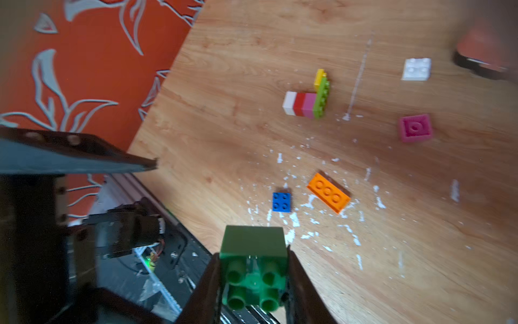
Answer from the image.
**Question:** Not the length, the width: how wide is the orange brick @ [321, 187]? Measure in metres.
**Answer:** About 0.031 metres.

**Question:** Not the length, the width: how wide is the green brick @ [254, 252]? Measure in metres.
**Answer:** About 0.030 metres.

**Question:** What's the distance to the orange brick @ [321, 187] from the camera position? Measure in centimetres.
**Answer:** I'd estimate 31.3 centimetres.

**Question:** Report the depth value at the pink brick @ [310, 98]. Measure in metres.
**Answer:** Roughly 0.338 metres from the viewpoint.

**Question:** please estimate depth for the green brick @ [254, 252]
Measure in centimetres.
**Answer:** 8.2 centimetres from the camera.

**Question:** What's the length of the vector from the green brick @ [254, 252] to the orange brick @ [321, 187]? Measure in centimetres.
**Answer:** My estimate is 25.9 centimetres.

